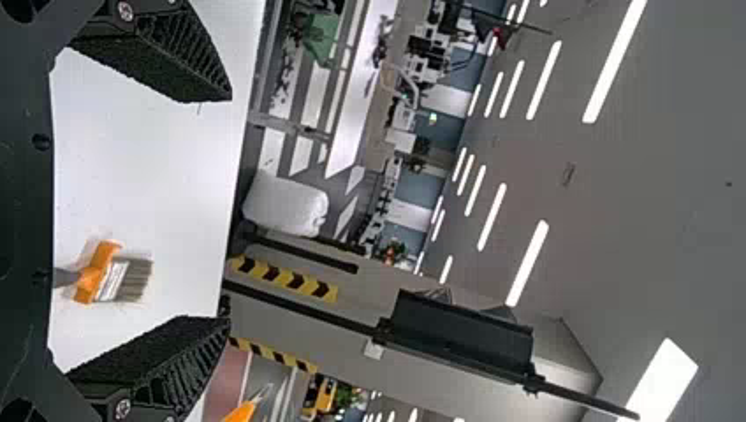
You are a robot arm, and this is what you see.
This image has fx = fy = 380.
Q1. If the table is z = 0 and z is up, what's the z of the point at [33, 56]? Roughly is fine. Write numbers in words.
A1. Eighteen centimetres

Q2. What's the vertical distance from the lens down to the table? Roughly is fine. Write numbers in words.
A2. Twenty-eight centimetres

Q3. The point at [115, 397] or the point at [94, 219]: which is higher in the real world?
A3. The point at [115, 397]

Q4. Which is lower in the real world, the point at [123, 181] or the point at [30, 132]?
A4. The point at [123, 181]

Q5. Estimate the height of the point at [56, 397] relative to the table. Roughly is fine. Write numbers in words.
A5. Twenty-one centimetres

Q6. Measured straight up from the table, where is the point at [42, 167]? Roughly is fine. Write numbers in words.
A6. Nineteen centimetres

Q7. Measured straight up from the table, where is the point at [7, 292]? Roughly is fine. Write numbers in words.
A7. Nineteen centimetres

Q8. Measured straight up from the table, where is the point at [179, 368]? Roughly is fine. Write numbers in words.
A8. Twenty-one centimetres

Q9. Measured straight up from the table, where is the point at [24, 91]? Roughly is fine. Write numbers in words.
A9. Eighteen centimetres

